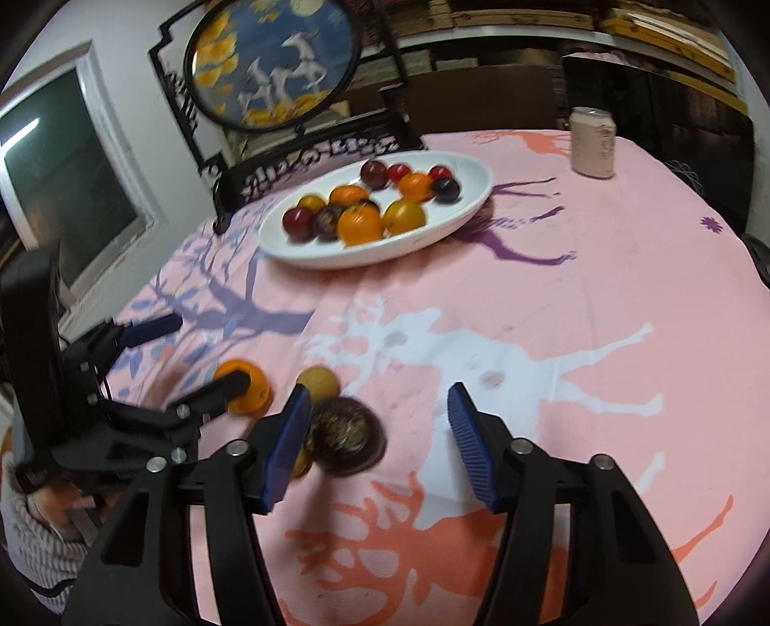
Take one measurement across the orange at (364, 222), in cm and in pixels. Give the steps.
Real span ≈ 3.8 cm
Endpoints: (337, 228), (381, 219)
Span in the image = √((381 - 337)² + (228 - 219)²) = 45 px
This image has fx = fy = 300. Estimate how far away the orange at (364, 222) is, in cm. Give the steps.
Depth = focal length · real span / span in the image = 300 · 3.8 / 45 = 25.3 cm
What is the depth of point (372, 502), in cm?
12.0
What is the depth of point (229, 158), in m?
1.255
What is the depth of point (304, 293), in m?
0.249
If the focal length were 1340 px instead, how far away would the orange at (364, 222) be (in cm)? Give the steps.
Depth = focal length · real span / span in the image = 1340 · 3.8 / 45 = 113.2 cm
